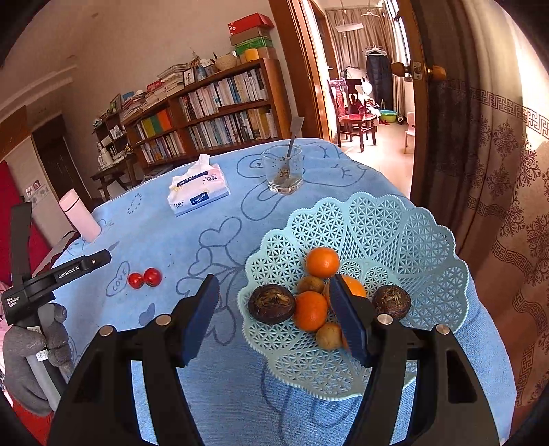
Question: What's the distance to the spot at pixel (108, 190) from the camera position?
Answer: 241.3 centimetres

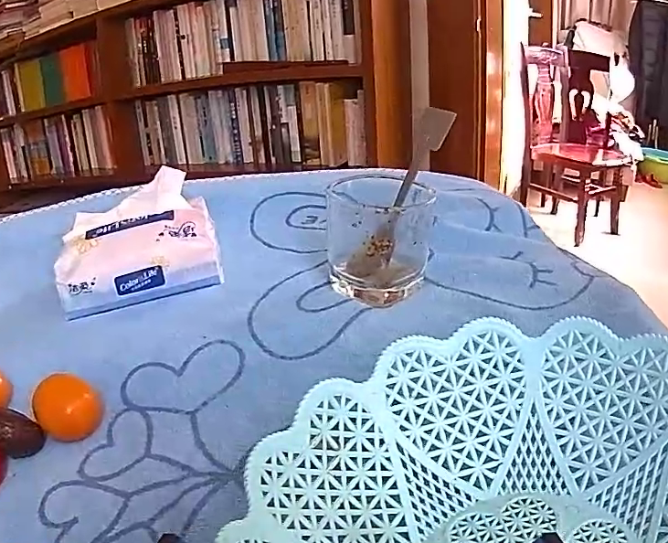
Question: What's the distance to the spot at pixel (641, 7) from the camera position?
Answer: 361.1 centimetres

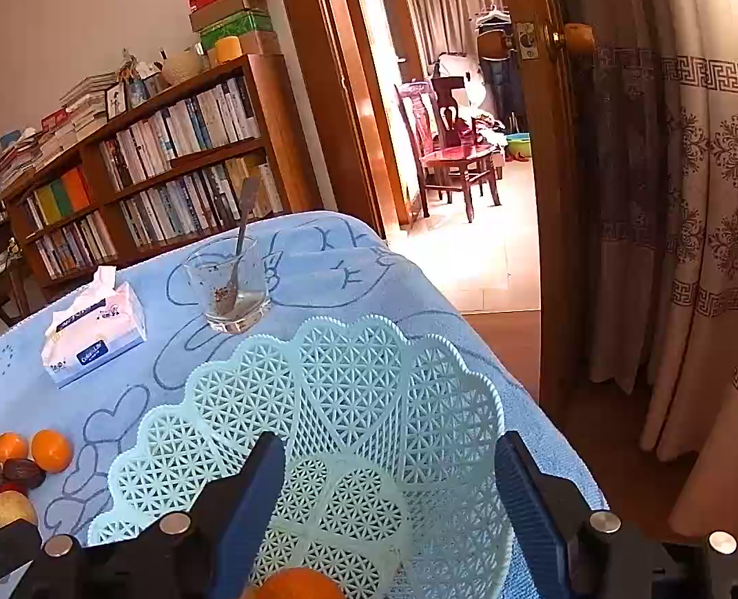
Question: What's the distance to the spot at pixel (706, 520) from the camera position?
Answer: 52.2 centimetres

